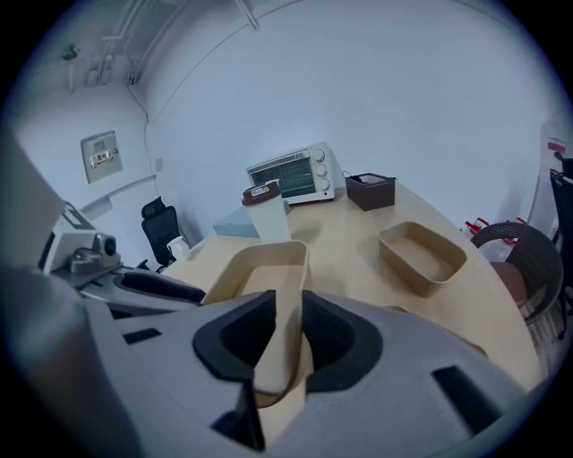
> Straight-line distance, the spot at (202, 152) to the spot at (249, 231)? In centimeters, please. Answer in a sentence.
The 3D distance between the spot at (202, 152) and the spot at (249, 231) comes to 103.0 cm.
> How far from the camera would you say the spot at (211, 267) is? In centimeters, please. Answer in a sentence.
Relative to the camera, the spot at (211, 267) sits at a depth of 39.5 cm.
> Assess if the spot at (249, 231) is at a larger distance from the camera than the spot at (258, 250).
yes
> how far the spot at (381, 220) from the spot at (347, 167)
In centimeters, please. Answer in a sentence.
In the real scene, the spot at (381, 220) and the spot at (347, 167) are separated by 49.1 cm, point to point.
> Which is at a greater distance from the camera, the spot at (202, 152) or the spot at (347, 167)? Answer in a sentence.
Out of the spot at (202, 152) and the spot at (347, 167), the one further from the camera is the spot at (202, 152).
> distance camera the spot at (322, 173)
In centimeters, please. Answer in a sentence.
From where the picture was taken, the spot at (322, 173) is about 54.3 cm away.
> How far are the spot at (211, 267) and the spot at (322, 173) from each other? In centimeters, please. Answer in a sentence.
In the real scene, the spot at (211, 267) and the spot at (322, 173) are separated by 55.6 cm, point to point.
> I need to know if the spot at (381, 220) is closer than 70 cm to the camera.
yes
